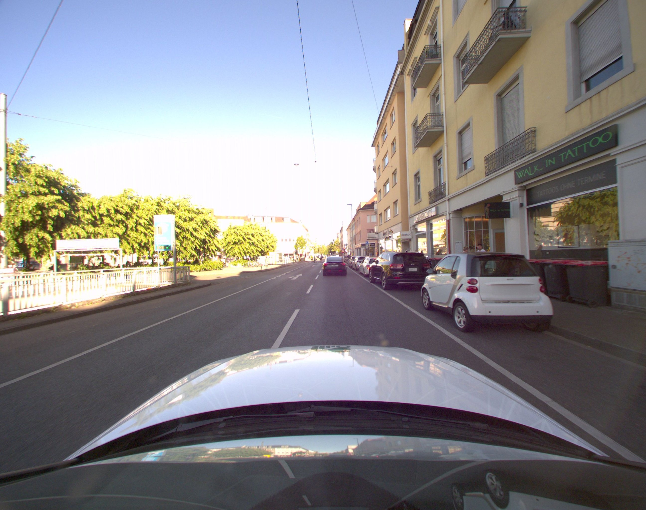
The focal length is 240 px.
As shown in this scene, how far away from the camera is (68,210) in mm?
15293

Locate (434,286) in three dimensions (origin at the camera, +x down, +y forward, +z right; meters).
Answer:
(0.80, 6.00, 2.65)

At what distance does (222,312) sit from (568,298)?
9.17m

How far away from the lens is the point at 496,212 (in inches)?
355

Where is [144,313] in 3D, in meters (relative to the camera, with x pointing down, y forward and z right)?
(1.75, 7.12, -5.40)

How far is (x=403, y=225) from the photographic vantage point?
2290 centimetres

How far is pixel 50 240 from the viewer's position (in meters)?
14.5

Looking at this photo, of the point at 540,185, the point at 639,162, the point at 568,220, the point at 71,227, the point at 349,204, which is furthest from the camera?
the point at 349,204

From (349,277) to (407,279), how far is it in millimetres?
7439

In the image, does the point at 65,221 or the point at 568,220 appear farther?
the point at 65,221

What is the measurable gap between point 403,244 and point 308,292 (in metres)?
15.4

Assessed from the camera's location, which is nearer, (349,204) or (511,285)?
(511,285)

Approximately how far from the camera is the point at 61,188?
15295 millimetres

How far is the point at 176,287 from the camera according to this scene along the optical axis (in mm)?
13003

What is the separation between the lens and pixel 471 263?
185 inches

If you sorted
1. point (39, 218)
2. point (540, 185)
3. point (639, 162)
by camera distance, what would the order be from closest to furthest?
point (639, 162) → point (540, 185) → point (39, 218)

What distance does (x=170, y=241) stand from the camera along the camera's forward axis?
13.6 meters

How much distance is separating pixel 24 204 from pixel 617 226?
25091mm

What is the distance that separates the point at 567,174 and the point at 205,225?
28.0 meters

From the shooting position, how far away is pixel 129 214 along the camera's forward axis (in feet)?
64.3

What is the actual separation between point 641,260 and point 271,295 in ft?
32.0

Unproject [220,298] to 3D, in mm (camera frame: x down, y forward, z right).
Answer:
(1699, 9139, -4048)

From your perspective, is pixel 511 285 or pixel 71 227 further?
pixel 71 227
